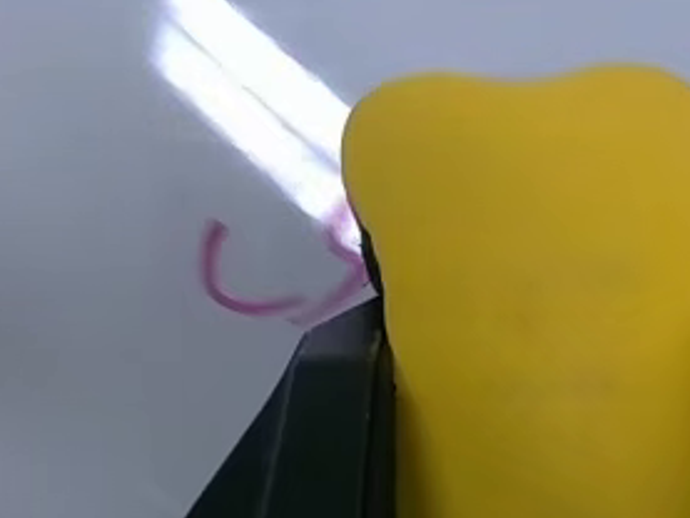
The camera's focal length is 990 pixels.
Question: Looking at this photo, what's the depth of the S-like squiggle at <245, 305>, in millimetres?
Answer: Around 132 mm.

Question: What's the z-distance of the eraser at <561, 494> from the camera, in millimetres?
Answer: That's 80 mm.

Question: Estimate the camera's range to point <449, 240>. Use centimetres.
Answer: Point <449, 240> sits about 9.2 cm away.

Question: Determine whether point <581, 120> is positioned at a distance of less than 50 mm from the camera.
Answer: No

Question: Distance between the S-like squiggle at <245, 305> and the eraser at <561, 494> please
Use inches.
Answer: Approximately 2.4 in.

